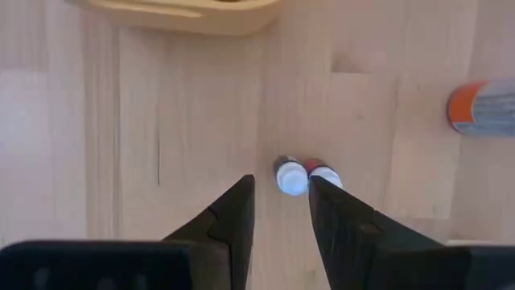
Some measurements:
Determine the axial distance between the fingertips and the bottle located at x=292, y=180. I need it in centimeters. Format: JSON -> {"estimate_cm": 3.6}
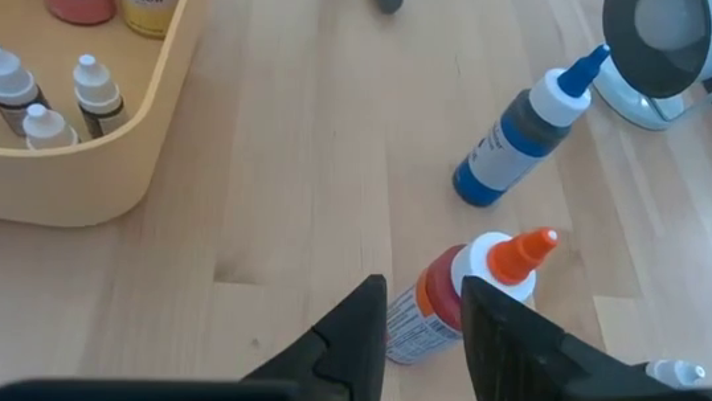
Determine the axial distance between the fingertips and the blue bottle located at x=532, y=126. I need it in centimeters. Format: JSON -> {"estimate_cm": 12.8}
